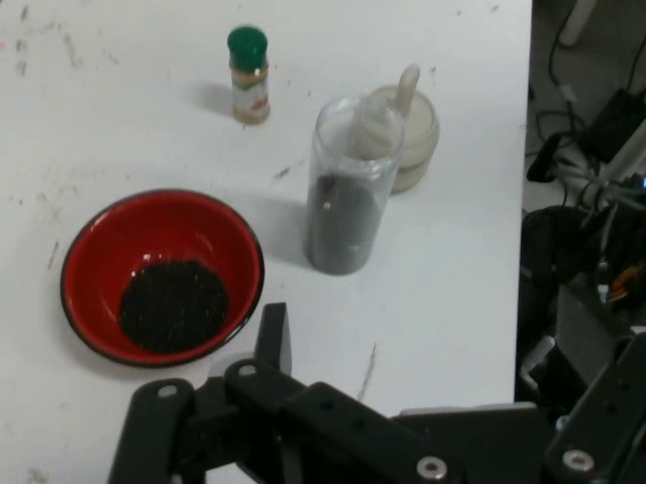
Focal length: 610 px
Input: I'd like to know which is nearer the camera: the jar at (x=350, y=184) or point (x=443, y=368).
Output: jar at (x=350, y=184)
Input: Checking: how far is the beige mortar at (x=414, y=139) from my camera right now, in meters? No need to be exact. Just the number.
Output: 0.54
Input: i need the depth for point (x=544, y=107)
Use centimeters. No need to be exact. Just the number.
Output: 139
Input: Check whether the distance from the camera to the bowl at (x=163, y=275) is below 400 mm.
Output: No
